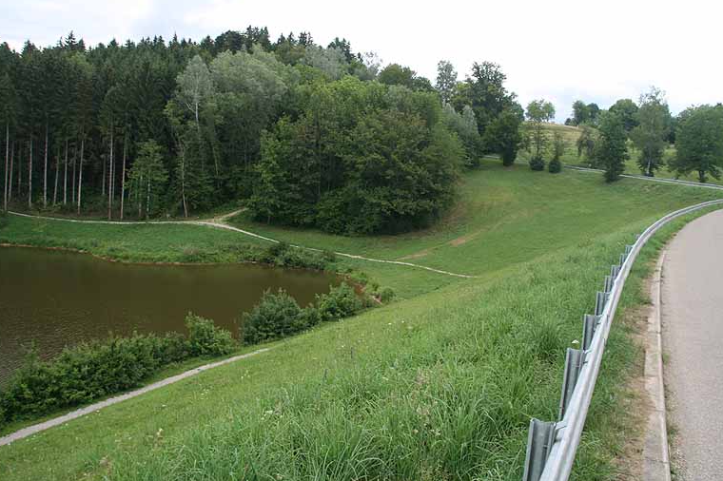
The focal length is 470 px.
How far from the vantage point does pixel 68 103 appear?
57614 mm

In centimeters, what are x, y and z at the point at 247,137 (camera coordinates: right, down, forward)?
(-1491, -1356, 6151)

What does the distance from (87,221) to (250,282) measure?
2759 cm

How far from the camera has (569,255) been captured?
17154 millimetres

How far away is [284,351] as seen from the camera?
17096 mm

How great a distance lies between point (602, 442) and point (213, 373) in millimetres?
13990

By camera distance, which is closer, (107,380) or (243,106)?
(107,380)

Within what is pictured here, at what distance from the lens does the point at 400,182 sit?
5060 centimetres

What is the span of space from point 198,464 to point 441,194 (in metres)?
48.1

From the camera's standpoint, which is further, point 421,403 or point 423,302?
point 423,302

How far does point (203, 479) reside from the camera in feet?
12.5

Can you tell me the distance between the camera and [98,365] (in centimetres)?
1641

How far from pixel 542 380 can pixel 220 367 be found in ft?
46.0

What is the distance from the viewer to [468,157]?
2736 inches

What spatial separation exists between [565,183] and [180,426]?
5998 centimetres

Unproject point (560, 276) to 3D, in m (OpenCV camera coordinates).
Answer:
(5.10, 0.91, 11.88)

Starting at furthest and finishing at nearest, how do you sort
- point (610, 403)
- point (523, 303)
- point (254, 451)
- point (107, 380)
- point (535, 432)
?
1. point (107, 380)
2. point (523, 303)
3. point (610, 403)
4. point (254, 451)
5. point (535, 432)

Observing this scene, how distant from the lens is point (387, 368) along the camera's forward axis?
6359 millimetres

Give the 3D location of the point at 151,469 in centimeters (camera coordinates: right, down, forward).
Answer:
(-187, 204, 418)

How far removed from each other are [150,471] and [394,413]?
224 centimetres

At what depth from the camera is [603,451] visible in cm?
455

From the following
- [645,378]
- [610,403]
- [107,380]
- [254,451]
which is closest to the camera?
[254,451]

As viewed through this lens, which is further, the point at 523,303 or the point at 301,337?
the point at 301,337
